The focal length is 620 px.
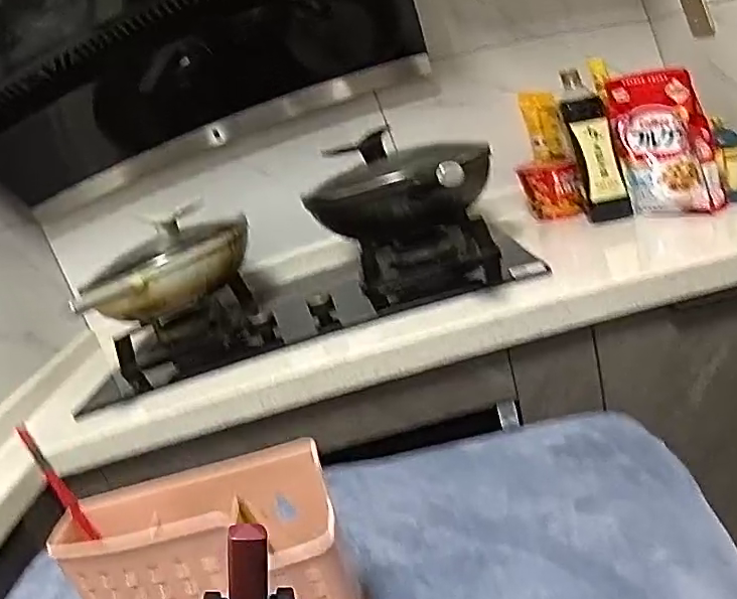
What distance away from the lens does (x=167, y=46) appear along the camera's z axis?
3.465ft

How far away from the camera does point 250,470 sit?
39.4cm

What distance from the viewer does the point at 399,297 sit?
93.5 centimetres

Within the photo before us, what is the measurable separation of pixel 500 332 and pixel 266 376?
30.6 cm

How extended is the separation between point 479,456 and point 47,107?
1.007m

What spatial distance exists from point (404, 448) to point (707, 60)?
98.7cm

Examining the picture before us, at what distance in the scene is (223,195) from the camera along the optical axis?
51.58 inches

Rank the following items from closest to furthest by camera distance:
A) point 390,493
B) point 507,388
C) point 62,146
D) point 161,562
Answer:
point 161,562, point 390,493, point 507,388, point 62,146

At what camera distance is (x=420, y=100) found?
1.270m

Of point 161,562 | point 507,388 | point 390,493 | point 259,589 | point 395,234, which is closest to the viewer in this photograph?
point 259,589

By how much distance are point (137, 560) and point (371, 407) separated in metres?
0.486

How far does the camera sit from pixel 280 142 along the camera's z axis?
4.214ft

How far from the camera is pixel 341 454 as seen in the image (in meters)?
0.831

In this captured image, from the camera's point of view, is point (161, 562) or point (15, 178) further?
point (15, 178)

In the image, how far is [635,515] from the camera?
44.0 centimetres

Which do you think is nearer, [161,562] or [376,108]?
[161,562]

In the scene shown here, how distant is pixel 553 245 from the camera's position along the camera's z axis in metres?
1.005

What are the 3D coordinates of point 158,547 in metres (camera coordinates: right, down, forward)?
(-0.124, 0.146, 0.336)

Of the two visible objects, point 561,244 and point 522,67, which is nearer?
point 561,244

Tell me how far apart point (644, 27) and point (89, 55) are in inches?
45.02

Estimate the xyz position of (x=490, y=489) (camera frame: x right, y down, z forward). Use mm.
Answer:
(113, 163, 533)

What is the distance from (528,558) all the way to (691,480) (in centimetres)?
16.4

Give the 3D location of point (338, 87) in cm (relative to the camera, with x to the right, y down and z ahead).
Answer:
(-4.3, -42.7, 119.9)
